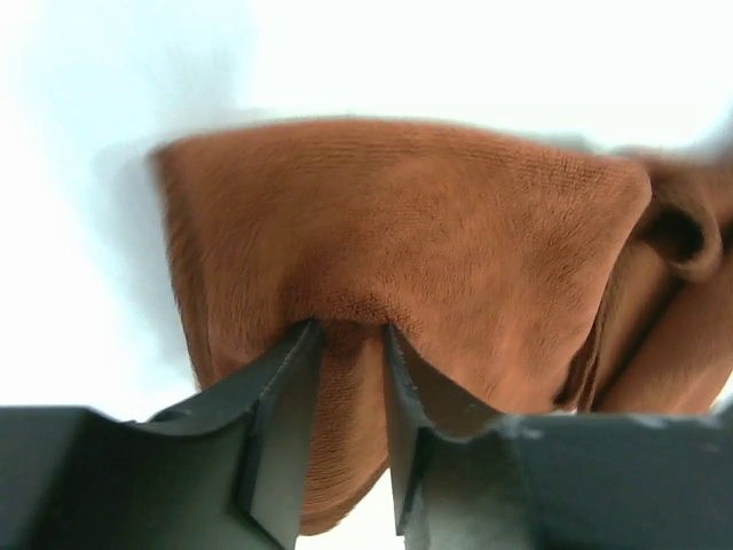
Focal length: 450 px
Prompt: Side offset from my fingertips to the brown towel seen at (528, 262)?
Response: Right by 0.07 m

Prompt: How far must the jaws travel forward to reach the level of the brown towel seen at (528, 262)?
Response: 0.03 m

